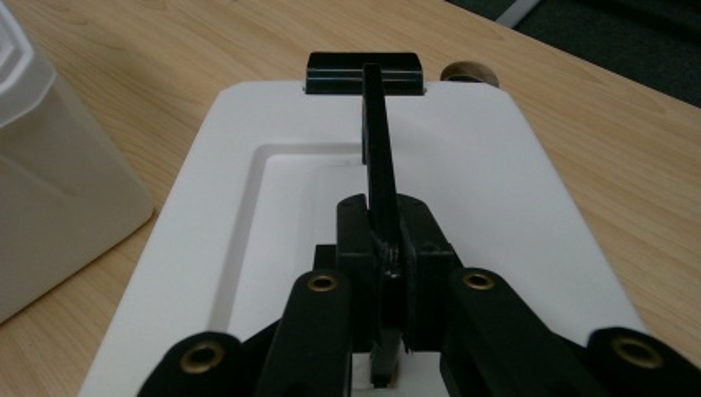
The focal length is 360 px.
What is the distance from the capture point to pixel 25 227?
0.181m

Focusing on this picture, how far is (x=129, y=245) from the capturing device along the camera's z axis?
24.0cm

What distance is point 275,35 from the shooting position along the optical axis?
0.340m

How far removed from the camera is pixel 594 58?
1195mm

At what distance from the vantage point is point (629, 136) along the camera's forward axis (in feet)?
0.903

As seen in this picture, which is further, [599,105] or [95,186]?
[599,105]

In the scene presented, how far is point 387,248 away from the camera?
0.085 metres

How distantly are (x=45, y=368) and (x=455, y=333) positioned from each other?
248 millimetres

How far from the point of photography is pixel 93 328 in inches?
8.46

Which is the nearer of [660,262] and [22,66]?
[22,66]

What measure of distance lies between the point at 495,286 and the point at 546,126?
259 millimetres

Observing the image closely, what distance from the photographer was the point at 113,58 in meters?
0.329

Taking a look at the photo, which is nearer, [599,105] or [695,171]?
[695,171]

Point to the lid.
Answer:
(496, 181)

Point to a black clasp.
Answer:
[364,73]

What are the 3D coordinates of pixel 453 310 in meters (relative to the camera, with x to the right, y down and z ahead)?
(0.020, 0.021, 0.069)

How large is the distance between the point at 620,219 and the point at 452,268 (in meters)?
0.235

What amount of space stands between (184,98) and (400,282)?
28.8cm

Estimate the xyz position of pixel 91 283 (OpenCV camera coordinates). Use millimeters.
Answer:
(-165, 54, 228)
